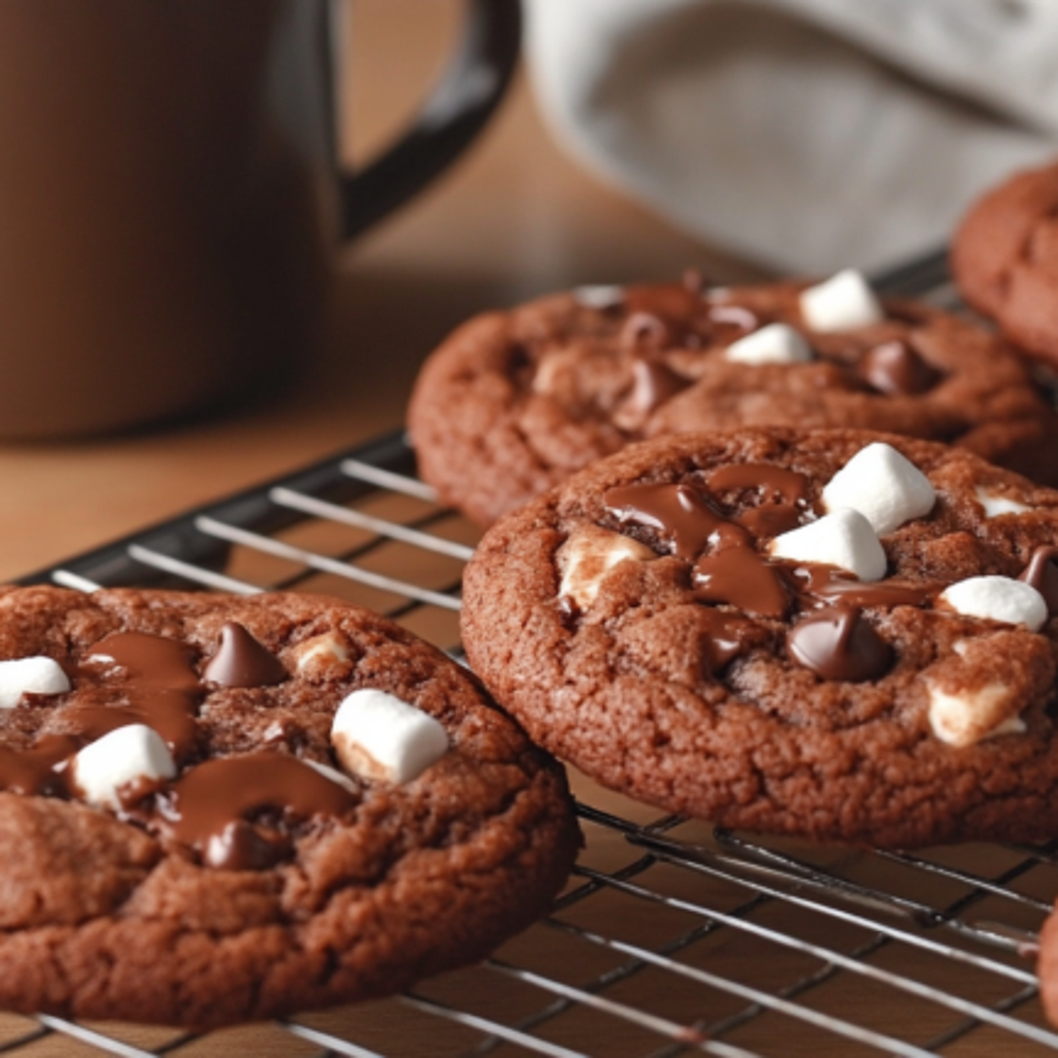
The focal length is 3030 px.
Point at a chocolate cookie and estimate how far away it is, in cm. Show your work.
Pixel: (713, 380)
Edges: (415, 395), (1027, 375)
Apparent size = sqrt((1027 - 415)^2 + (395 - 375)^2) = 612 px
Actual size ≈ 8.5 cm
Depth = focal length * actual size / apparent size = 3030 * 8.5 / 612 = 42.1 cm
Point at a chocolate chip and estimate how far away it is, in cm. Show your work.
Pixel: (841, 647)
Edges: (789, 633), (892, 662)
Apparent size = sqrt((892 - 789)^2 + (662 - 633)^2) = 107 px
Actual size ≈ 1.2 cm
Depth = focal length * actual size / apparent size = 3030 * 1.2 / 107 = 34.0 cm
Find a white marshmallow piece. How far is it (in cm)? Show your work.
Pixel: (836, 544)
Edges: (772, 540), (885, 554)
Apparent size = sqrt((885 - 772)^2 + (554 - 540)^2) = 114 px
Actual size ≈ 1.3 cm
Depth = focal length * actual size / apparent size = 3030 * 1.3 / 114 = 34.6 cm
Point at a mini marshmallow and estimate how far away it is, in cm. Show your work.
Pixel: (880, 488)
Edges: (831, 478), (936, 498)
Apparent size = sqrt((936 - 831)^2 + (498 - 478)^2) = 107 px
Actual size ≈ 1.3 cm
Depth = focal length * actual size / apparent size = 3030 * 1.3 / 107 = 36.8 cm
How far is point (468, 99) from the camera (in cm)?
51.2
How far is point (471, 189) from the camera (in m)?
0.587
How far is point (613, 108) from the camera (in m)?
0.553
